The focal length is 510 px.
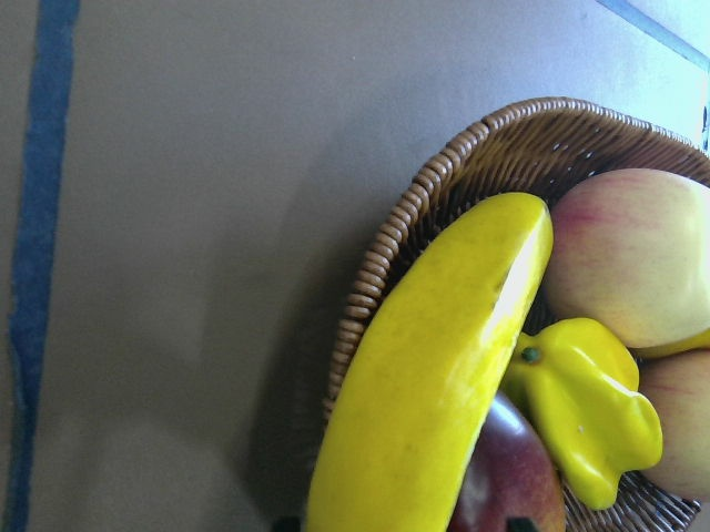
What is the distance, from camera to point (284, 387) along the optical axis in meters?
0.193

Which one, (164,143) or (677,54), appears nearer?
(164,143)

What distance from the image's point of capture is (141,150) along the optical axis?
6.27 inches

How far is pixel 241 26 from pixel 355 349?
115mm

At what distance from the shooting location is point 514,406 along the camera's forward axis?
18.9 cm

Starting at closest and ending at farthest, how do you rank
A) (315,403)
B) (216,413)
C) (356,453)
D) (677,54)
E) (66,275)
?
(356,453) → (66,275) → (216,413) → (315,403) → (677,54)

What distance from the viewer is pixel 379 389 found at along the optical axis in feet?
0.439

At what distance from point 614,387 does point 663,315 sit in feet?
0.130

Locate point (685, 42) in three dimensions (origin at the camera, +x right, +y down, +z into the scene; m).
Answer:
(0.219, -0.148, 0.340)

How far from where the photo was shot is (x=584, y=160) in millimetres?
240

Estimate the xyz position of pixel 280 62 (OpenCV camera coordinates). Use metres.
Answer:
(-0.027, -0.072, 0.183)

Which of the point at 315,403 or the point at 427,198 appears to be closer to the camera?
the point at 427,198

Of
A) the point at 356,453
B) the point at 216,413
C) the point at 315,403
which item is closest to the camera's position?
the point at 356,453

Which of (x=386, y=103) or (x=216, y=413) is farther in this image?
(x=386, y=103)

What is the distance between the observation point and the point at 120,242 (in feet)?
0.518

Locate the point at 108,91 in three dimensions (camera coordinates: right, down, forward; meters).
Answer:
(-0.074, -0.052, 0.153)

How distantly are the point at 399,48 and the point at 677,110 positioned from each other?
0.774 ft

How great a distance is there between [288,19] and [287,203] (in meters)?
0.065

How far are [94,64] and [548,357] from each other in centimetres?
18.5

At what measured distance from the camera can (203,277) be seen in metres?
0.173

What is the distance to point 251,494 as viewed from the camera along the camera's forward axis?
0.189m

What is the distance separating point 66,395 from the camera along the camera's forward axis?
0.153m

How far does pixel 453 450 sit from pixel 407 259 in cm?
6.9
